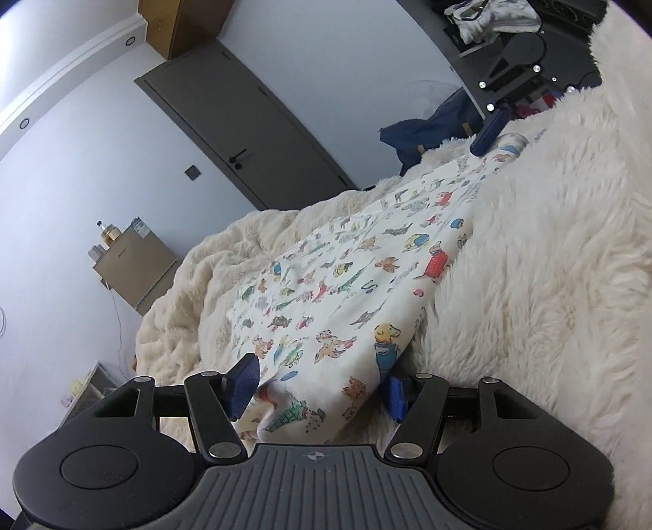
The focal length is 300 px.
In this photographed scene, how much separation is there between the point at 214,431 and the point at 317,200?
91.55 inches

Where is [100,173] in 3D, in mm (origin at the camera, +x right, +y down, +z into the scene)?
(-1425, -763, 1556)

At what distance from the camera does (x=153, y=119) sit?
1.687m

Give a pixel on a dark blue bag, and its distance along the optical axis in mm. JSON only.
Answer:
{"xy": [432, 135], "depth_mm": 1170}

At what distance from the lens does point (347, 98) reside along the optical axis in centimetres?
174.1

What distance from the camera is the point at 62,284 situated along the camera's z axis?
1472 mm

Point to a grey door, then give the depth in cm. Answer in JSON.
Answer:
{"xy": [245, 135], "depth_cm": 198.2}

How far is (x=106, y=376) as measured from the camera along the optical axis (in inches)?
61.88

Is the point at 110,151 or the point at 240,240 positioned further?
the point at 110,151

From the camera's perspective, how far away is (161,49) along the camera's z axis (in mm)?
1568

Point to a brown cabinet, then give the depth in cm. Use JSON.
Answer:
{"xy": [135, 269], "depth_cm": 139.0}

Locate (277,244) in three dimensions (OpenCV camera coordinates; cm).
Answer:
(-8.6, -10.1, 68.5)

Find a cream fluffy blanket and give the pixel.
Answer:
[530,253]

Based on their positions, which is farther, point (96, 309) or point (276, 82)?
point (276, 82)

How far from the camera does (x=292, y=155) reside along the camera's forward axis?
7.080ft

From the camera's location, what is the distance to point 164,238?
1.799 metres

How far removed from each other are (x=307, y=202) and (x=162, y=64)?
5.363 ft

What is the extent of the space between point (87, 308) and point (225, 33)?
226.6 centimetres

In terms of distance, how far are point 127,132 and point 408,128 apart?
1.798 metres

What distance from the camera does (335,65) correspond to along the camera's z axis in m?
1.552

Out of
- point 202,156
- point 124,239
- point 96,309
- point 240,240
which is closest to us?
point 240,240
